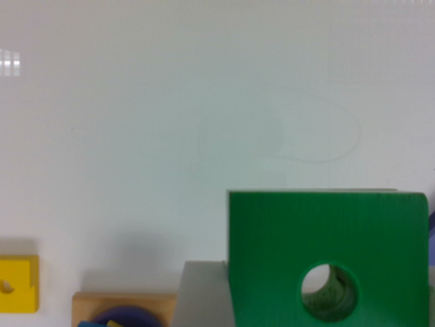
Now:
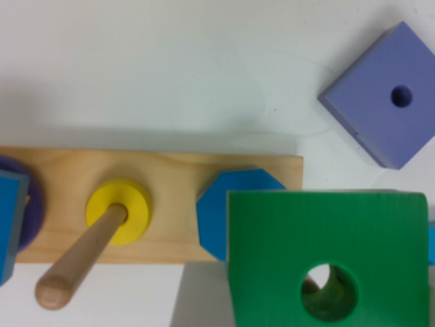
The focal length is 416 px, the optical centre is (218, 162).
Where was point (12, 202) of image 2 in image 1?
out of view
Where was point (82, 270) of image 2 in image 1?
out of view
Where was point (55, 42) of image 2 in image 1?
[174, 202]
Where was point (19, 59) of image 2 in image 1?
[144, 217]
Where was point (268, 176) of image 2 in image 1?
out of view
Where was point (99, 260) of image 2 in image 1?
out of view
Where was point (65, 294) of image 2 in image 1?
out of view
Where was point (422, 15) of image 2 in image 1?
out of view
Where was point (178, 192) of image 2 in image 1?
out of view
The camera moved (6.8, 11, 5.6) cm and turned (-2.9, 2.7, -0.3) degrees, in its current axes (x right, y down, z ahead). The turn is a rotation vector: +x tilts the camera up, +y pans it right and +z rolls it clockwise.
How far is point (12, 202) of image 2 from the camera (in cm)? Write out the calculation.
In image 1: out of view, so can't triangulate
Estimated depth ≈ 25.4 cm
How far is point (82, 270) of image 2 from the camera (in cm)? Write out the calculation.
In image 1: out of view, so can't triangulate
Estimated depth ≈ 17.0 cm
